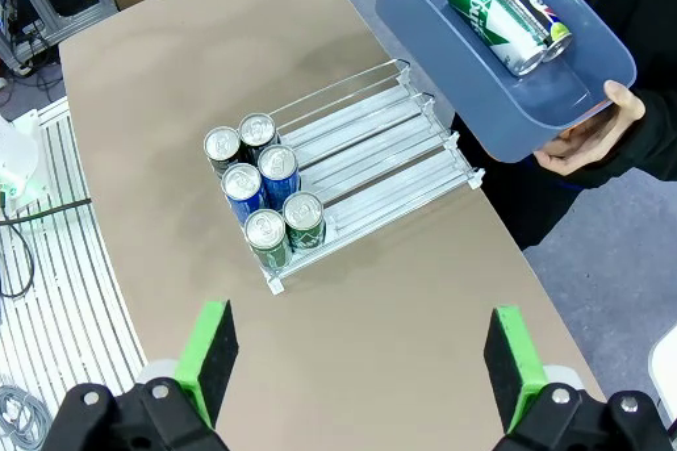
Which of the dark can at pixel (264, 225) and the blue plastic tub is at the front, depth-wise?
blue plastic tub
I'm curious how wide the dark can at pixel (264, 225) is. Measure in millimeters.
46
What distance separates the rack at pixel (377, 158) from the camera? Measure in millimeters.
772
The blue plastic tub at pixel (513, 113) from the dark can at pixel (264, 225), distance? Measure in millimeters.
323
